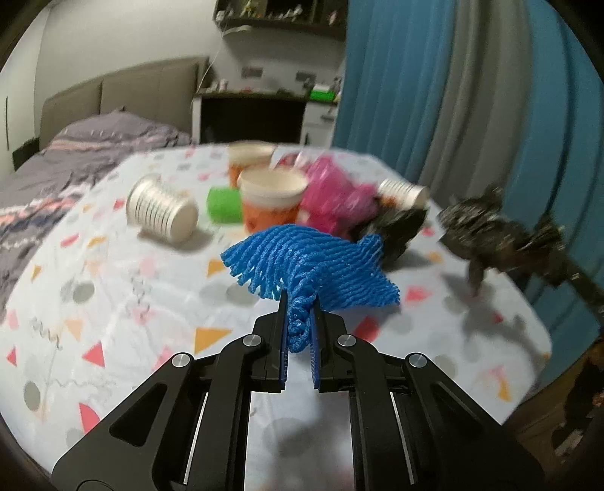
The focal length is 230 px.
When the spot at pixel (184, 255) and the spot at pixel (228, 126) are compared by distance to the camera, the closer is the spot at pixel (184, 255).
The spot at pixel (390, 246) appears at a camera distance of 254 mm.
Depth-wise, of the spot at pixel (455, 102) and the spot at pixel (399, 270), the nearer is the spot at pixel (399, 270).
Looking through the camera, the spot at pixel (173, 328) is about 162 mm away.
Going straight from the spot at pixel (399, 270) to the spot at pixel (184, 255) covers 257 mm.
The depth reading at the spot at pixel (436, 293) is 241 mm.
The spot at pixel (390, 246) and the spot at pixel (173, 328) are 240 mm apart.
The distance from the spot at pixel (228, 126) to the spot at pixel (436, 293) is 1736 mm.
